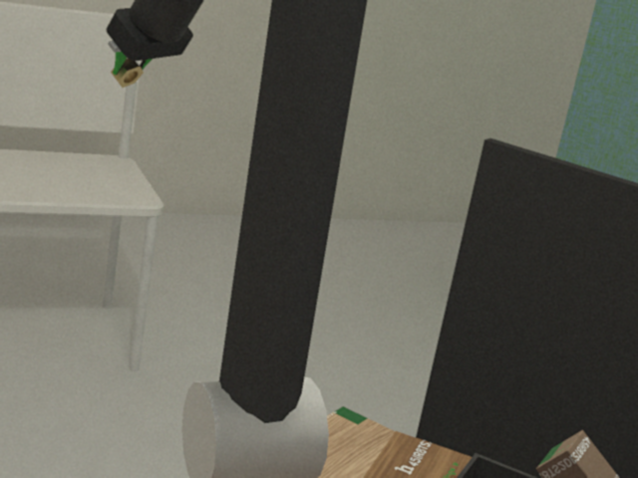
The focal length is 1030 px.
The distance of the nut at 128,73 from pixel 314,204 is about 0.55 meters.
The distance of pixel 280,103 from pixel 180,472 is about 1.71 meters.
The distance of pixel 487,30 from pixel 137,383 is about 2.19 meters.
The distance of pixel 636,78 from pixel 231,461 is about 2.26 meters.
